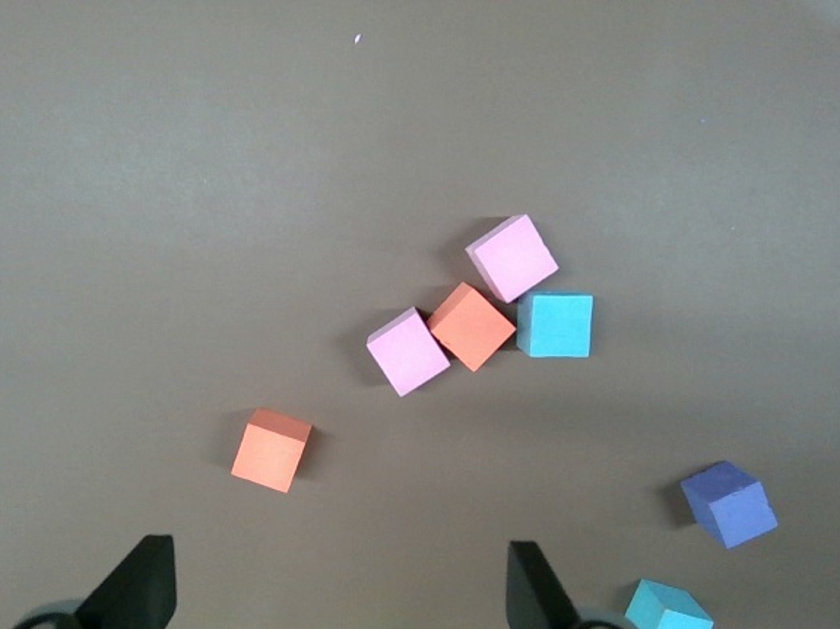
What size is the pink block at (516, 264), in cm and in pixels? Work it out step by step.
Physical size: about 6.8 cm
Edge pixels: (493, 229), (532, 287)
Size in pixels = sqrt((532 - 493)^2 + (287 - 229)^2) = 70 px
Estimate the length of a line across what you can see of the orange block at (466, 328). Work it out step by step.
Physical size: about 5.9 cm
Edge pixels: (448, 347), (491, 304)
Size in pixels = sqrt((491 - 448)^2 + (347 - 304)^2) = 61 px
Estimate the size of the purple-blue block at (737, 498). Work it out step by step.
Physical size: about 7.8 cm
Edge pixels: (695, 518), (763, 487)
Size in pixels = sqrt((763 - 695)^2 + (518 - 487)^2) = 75 px
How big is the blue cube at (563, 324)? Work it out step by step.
Physical size: about 7.1 cm
Edge pixels: (517, 324), (590, 324)
Size in pixels = 590 - 517 = 73 px
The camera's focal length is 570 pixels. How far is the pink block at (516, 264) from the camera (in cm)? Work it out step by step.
Depth = focal length * physical size / size in pixels = 570 * 6.8 / 70 = 55.4 cm
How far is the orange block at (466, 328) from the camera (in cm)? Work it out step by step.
Depth = focal length * physical size / size in pixels = 570 * 5.9 / 61 = 55.1 cm
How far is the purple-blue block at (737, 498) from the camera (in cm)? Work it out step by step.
Depth = focal length * physical size / size in pixels = 570 * 7.8 / 75 = 59.3 cm
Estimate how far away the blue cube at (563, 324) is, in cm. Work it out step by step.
Depth = focal length * physical size / size in pixels = 570 * 7.1 / 73 = 55.4 cm
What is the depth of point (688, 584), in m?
0.681
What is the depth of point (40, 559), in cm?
66.9
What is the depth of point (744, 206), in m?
0.589
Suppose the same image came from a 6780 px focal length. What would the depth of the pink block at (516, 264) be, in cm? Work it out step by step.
Depth = focal length * physical size / size in pixels = 6780 * 6.8 / 70 = 658.6 cm
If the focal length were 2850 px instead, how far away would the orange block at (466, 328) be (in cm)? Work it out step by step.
Depth = focal length * physical size / size in pixels = 2850 * 5.9 / 61 = 275.7 cm
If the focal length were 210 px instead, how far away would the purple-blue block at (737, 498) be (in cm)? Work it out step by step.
Depth = focal length * physical size / size in pixels = 210 * 7.8 / 75 = 21.8 cm
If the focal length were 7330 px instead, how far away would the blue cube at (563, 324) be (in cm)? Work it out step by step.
Depth = focal length * physical size / size in pixels = 7330 * 7.1 / 73 = 712.9 cm
